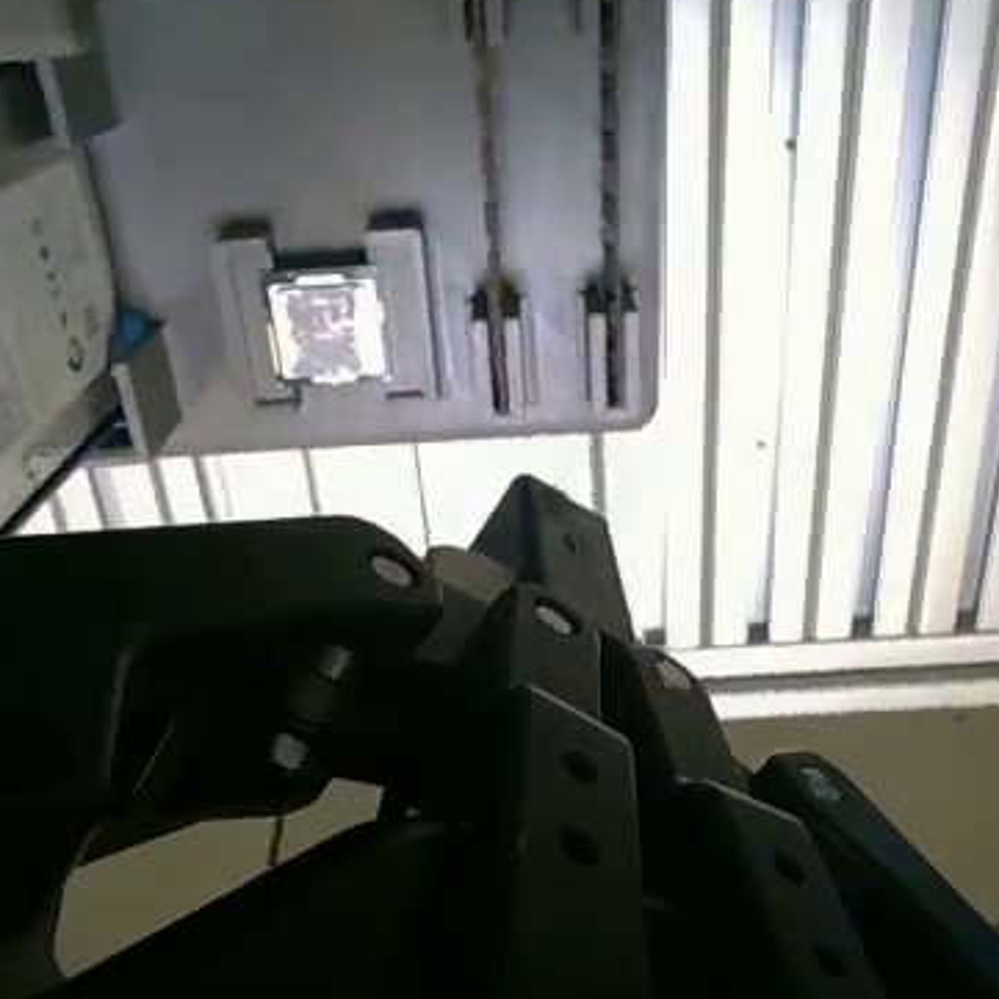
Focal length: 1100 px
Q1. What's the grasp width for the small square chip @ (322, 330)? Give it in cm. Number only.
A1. 3.8

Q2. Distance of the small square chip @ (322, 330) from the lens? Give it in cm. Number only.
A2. 34.1

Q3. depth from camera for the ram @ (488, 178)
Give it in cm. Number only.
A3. 32.7

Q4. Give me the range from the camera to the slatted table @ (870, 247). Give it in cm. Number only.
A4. 34.6

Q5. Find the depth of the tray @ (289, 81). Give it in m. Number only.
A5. 0.314

